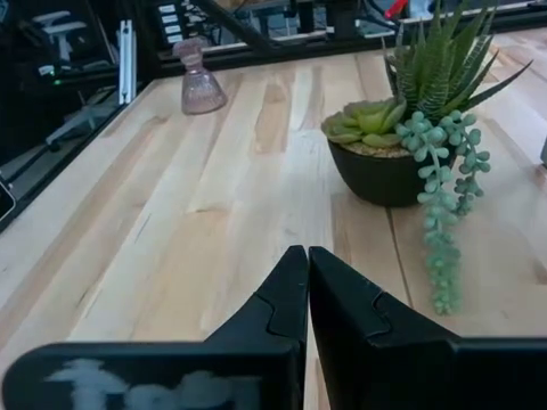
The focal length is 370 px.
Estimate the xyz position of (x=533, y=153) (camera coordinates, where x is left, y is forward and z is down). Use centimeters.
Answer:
(-23.4, 32.7, -4.6)

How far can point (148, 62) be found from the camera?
26.86 inches

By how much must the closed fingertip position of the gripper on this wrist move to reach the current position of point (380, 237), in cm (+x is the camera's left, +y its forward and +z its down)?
(-6.7, 16.6, 0.6)

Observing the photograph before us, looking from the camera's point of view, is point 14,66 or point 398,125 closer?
point 398,125

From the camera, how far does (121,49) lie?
63.4 cm

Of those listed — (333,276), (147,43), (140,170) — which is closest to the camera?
(333,276)

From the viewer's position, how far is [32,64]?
2.385ft

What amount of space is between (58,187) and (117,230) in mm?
138

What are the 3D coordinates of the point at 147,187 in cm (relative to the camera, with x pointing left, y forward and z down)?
(13.1, 38.7, -1.8)

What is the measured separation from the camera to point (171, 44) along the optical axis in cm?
69.5

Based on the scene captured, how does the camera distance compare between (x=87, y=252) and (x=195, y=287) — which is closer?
(x=195, y=287)

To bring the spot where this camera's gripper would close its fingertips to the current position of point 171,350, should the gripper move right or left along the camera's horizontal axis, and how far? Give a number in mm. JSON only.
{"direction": "left", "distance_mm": 22}

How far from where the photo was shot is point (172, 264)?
287 millimetres

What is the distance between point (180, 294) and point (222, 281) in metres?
0.03

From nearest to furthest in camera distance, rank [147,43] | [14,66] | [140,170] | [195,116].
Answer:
[140,170], [195,116], [147,43], [14,66]

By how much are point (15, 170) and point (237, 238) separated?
2.51 meters

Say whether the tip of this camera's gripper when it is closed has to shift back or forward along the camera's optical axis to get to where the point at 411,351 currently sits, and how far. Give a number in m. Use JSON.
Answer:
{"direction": "back", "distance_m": 0.062}

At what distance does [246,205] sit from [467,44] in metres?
0.21

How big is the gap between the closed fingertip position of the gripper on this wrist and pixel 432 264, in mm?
159

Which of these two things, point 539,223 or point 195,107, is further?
point 195,107

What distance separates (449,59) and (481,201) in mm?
116

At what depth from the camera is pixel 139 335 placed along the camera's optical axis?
24.0 centimetres

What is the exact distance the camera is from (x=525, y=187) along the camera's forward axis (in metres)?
0.29

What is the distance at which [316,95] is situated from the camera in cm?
51.3

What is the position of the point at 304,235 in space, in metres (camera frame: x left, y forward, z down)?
(-0.025, 0.291, 0.024)

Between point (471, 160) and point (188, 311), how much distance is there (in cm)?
20.4

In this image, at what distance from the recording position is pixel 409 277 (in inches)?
9.47
